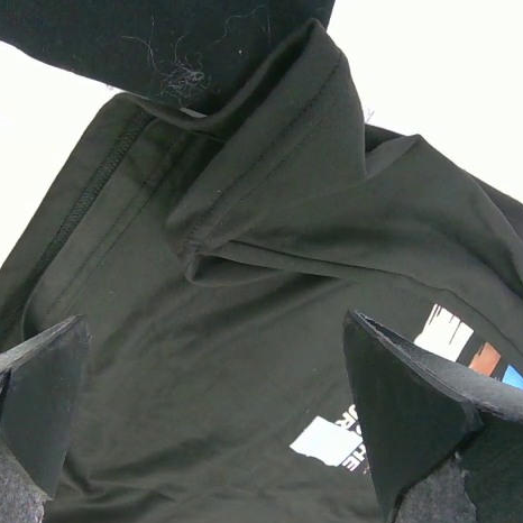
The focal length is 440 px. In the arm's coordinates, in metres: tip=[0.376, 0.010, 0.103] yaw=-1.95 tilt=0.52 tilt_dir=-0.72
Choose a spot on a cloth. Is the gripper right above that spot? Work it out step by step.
Cloth: pixel (223, 269)
Where the gripper would land: (192, 264)
Offset right in the image ≈ 0.018 m
Offset up in the image ≈ -0.009 m
Image right, in the arm's axes = (cos(yaw), sin(yaw)) = (cos(-1.95), sin(-1.95)) = (-0.370, -0.929)
Image up, in the arm's axes = (-sin(yaw), cos(yaw)) = (0.929, -0.370)
Move = offset right * image right + offset up * image up = 0.018 * (-0.370, -0.929) + (-0.009) * (0.929, -0.370) = (-0.015, -0.013) m
Goal = tip + move = (0.376, 0.010) + (-0.015, -0.013) = (0.361, -0.003) m
Length of the move = sqrt((-0.015)^2 + (-0.013)^2) = 0.01985 m
Lined up (within 0.02 m)? 0.01985 < 0.02, so yes
